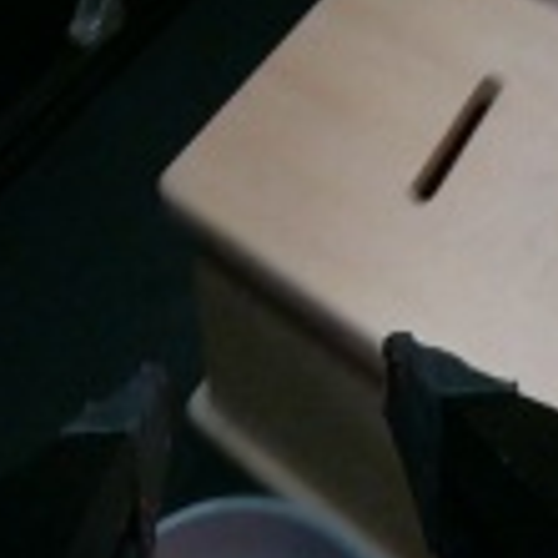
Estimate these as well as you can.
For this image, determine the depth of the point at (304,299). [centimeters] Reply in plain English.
32.0cm from the camera.
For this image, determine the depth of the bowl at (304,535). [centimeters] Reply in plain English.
34.7cm from the camera.
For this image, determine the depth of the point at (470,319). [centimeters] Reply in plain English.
30.8cm from the camera.
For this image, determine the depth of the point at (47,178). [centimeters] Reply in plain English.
54.6cm from the camera.
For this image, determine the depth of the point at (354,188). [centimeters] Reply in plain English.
34.3cm from the camera.
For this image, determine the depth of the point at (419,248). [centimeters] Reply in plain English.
32.6cm from the camera.
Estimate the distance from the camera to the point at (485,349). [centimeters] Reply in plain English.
I'd say 30.1cm.
